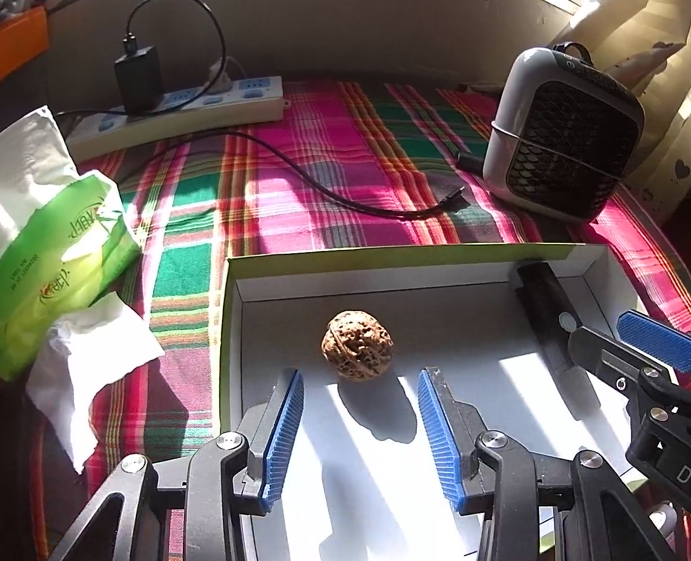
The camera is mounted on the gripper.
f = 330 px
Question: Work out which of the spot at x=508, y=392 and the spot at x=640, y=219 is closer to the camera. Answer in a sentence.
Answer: The spot at x=508, y=392 is closest.

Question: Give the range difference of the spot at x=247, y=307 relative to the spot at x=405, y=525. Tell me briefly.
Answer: by 0.059 meters

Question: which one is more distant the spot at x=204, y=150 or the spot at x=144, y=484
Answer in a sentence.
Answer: The spot at x=204, y=150 lies farther out.

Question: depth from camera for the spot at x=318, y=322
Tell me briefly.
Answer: Estimated at 0.167 meters.

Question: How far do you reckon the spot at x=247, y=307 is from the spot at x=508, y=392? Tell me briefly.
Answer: Looks like 0.143 meters.

